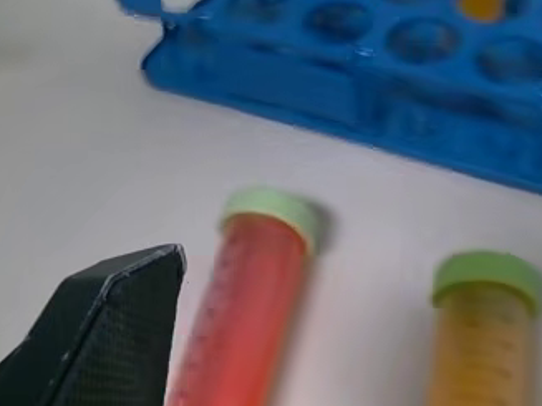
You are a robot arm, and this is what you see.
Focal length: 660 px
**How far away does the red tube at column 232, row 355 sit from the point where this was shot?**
Its depth is about 199 millimeters.

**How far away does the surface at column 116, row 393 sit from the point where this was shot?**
Its depth is about 75 millimeters.

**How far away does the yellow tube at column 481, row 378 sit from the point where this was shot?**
Its depth is about 177 millimeters.

